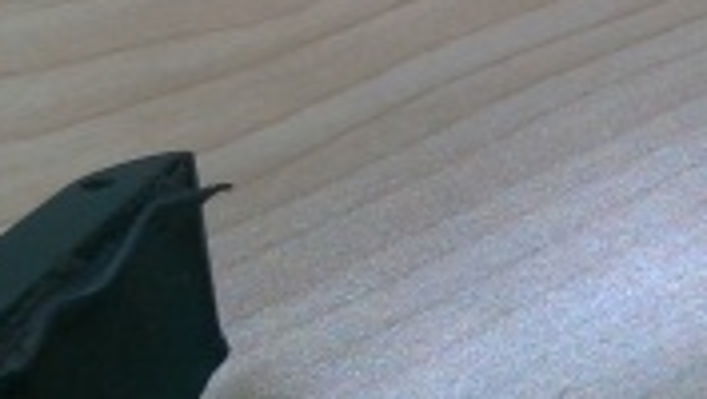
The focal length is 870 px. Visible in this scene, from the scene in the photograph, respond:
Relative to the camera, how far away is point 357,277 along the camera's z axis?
0.423ft

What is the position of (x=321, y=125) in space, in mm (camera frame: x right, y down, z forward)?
(-4, -12, 143)

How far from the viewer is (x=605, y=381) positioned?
0.118m

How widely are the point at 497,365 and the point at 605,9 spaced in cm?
7.3

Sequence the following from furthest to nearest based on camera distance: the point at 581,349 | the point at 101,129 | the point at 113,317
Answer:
the point at 101,129 → the point at 581,349 → the point at 113,317

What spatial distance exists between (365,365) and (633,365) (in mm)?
38

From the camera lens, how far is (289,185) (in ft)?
0.452

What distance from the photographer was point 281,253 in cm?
13.2

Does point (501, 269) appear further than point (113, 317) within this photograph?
Yes

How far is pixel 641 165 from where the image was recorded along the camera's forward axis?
0.450 ft

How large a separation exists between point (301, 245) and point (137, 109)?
0.036 m

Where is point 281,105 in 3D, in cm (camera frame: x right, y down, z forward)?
(-1.1, -1.5, 14.5)

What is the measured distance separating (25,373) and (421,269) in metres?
0.067

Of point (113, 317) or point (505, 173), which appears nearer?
point (113, 317)

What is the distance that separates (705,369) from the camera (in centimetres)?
11.8

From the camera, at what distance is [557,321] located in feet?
0.405

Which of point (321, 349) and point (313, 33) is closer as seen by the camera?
point (321, 349)

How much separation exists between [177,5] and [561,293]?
0.269 ft

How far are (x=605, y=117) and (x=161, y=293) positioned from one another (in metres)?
0.082

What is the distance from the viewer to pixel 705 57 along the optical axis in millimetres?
149

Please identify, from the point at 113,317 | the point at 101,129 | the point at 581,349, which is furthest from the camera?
the point at 101,129

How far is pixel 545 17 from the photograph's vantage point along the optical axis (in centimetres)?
15.4

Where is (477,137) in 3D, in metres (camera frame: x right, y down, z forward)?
(0.020, -0.010, 0.141)
